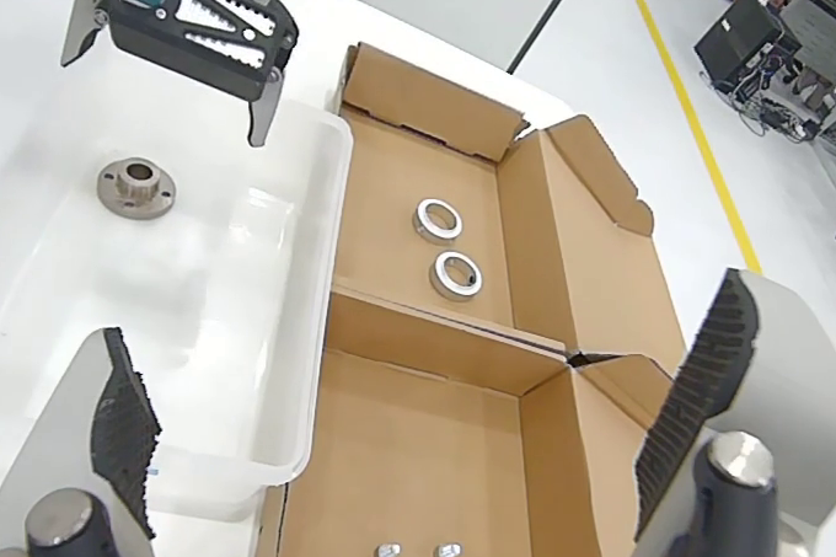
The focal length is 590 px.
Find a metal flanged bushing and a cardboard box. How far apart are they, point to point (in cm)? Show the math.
Metal flanged bushing: pixel (134, 188), depth: about 43.7 cm
Cardboard box: pixel (450, 432), depth: about 47.1 cm
Difference in the image plane: about 30.0 cm
Depth difference = 47.1 - 43.7 = 3.4 cm
Straight-line distance = sqrt(difference in the image plane^2 + depth difference^2) = sqrt(30.0^2 + 3.4^2) = 30.2 cm
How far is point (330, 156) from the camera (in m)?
0.471
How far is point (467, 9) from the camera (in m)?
1.070
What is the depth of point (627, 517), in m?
0.426
